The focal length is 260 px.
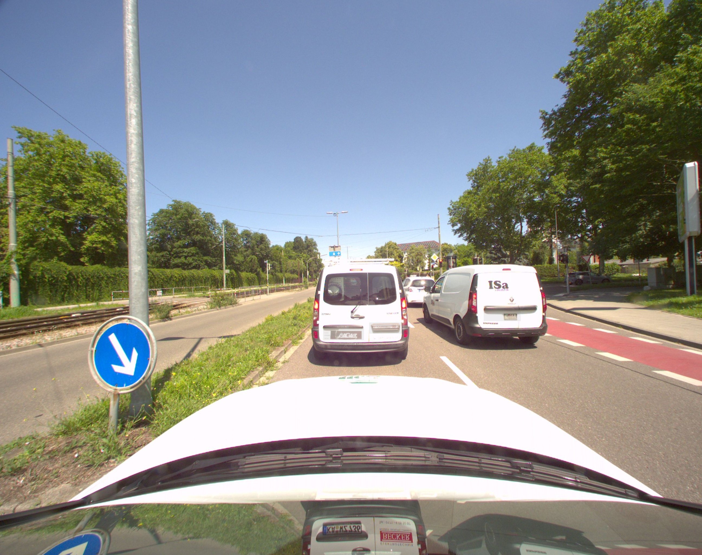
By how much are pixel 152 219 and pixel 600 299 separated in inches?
2235

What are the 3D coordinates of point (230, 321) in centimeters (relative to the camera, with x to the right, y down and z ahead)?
(-476, 171, 998)

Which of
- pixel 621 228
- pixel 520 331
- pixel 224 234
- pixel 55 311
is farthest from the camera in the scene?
pixel 224 234

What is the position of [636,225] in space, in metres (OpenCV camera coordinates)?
(16.77, -3.01, 15.73)

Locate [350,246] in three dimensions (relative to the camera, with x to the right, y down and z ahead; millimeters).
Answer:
(-1271, -6635, 60693)

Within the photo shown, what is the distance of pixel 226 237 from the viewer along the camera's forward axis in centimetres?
4245

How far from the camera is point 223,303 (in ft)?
50.0

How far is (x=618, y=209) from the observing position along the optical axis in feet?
53.1

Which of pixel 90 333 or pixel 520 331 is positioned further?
pixel 90 333

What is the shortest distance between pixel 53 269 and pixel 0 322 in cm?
898

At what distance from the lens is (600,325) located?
7.68 m

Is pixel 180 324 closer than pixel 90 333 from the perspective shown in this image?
No

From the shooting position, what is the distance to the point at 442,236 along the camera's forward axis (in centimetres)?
3986

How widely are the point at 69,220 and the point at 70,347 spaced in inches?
1069

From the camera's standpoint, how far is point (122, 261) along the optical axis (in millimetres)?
24895

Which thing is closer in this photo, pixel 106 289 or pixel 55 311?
pixel 55 311

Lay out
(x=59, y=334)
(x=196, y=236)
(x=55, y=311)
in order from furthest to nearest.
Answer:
(x=196, y=236) > (x=55, y=311) > (x=59, y=334)

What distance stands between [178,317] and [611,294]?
2366 cm

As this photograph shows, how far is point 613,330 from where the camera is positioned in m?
6.98

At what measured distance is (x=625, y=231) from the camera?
16.6m

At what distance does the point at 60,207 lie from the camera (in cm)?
2233

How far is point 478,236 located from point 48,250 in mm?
48133

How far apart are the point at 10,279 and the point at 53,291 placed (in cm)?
266
